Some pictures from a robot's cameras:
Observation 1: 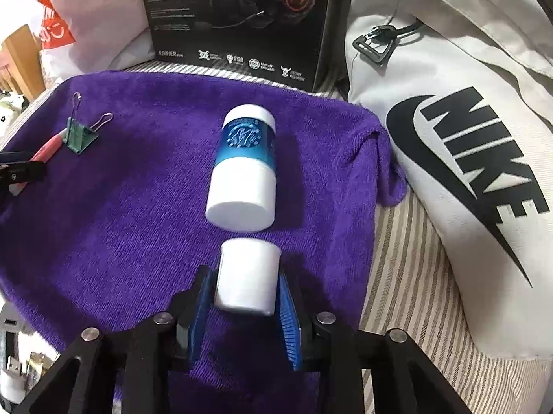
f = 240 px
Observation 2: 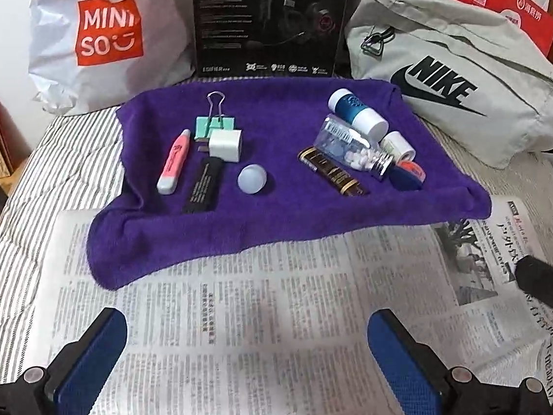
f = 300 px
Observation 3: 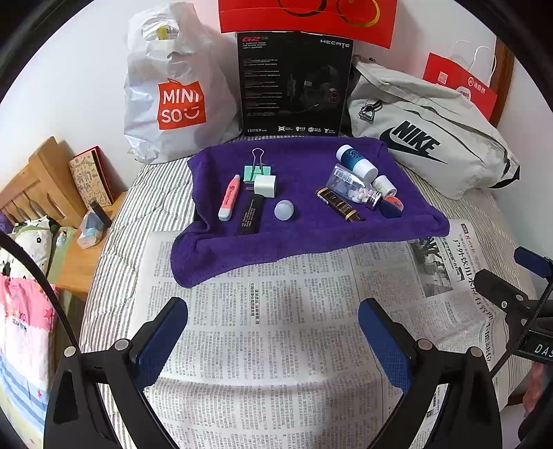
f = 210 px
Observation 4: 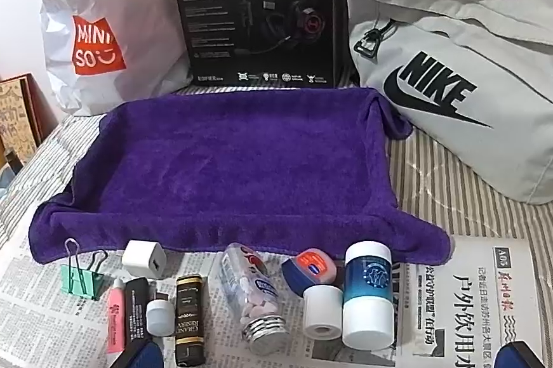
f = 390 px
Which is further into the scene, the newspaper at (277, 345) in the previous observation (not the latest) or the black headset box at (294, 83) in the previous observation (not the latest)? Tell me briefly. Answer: I think the black headset box.
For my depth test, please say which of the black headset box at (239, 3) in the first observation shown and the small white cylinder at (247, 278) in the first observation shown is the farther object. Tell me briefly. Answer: It's the black headset box.
